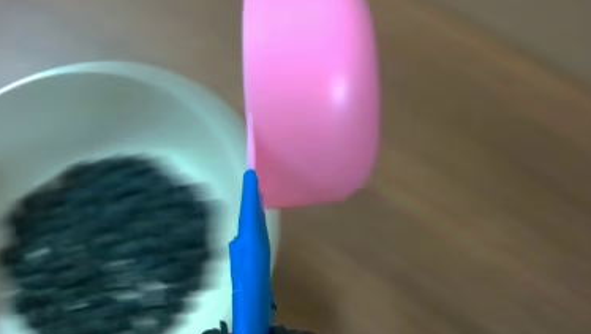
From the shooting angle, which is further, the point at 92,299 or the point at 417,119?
the point at 417,119

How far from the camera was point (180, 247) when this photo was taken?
0.28 meters

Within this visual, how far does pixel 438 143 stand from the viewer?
0.38 m

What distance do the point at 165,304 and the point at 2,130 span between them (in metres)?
0.12

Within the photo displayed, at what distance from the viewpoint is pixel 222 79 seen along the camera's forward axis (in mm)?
387

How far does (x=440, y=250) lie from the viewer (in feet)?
1.14

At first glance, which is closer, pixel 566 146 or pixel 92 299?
pixel 92 299

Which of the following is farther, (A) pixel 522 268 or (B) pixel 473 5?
(B) pixel 473 5

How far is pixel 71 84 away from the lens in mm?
263

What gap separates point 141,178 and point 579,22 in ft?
1.09

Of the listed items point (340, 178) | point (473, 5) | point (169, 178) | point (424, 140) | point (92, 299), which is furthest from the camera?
point (473, 5)

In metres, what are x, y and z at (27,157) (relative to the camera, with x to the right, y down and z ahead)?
(-0.150, -0.005, 0.278)

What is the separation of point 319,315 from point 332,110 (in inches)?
8.86

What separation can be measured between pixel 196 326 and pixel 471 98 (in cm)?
26.9

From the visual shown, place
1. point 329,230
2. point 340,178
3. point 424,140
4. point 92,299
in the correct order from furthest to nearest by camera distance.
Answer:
point 424,140, point 329,230, point 92,299, point 340,178

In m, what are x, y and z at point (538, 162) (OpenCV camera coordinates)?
(0.177, -0.004, 0.386)

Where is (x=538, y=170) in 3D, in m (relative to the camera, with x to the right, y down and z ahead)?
(0.176, 0.002, 0.383)

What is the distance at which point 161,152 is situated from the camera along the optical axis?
0.30 m

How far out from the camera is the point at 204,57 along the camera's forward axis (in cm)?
39.4

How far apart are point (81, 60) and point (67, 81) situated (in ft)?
0.43

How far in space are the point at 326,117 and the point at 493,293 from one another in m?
0.27

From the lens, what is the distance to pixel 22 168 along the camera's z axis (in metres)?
0.28

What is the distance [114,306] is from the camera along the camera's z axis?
264mm
